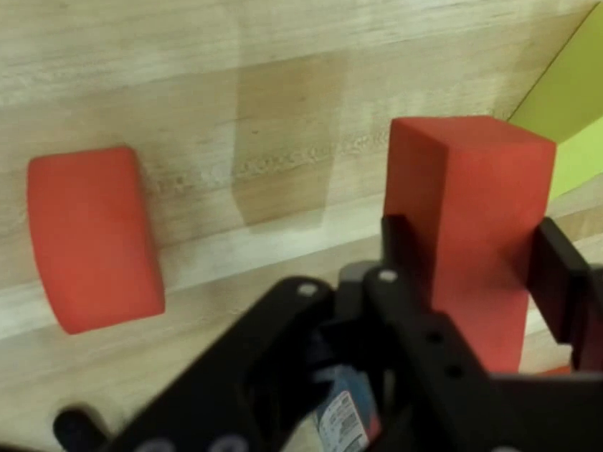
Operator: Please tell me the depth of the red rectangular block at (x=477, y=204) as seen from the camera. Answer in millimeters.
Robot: 145 millimeters.
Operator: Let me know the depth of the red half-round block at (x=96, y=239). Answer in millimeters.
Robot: 196 millimeters.
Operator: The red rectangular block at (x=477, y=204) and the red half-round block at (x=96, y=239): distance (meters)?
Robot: 0.142 meters.
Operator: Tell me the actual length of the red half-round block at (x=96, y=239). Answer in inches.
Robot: 2.8 inches.
